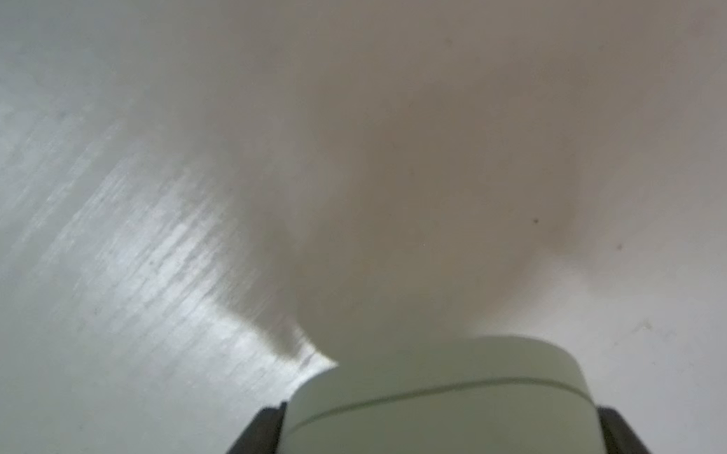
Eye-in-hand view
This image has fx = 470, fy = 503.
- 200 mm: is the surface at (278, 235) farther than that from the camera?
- Nope.
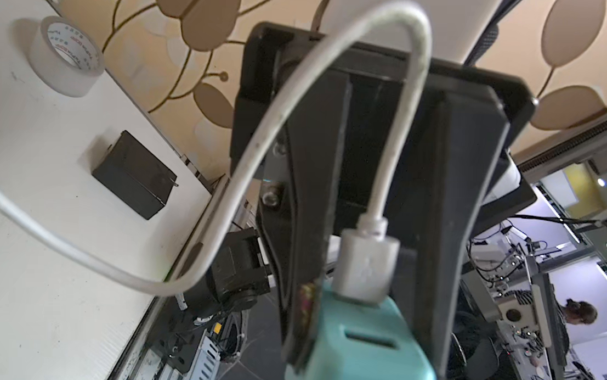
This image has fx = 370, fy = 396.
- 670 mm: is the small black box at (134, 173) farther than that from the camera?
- Nope.
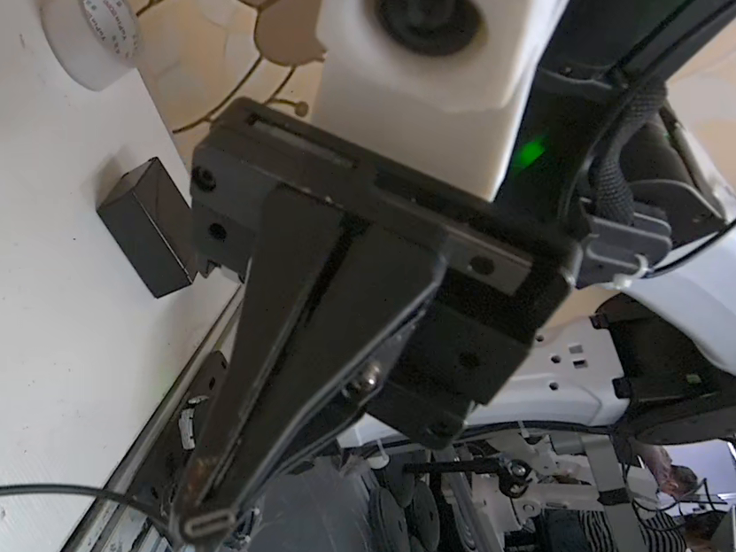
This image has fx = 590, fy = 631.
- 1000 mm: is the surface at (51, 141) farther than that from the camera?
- Nope.
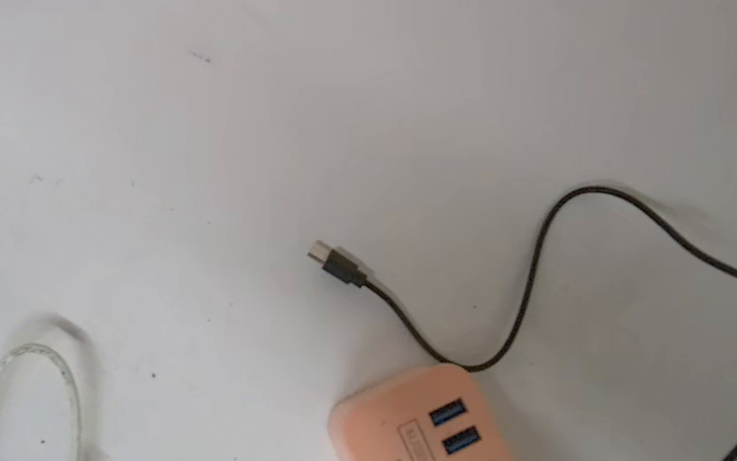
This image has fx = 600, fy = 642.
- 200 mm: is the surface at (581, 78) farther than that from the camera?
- Yep.
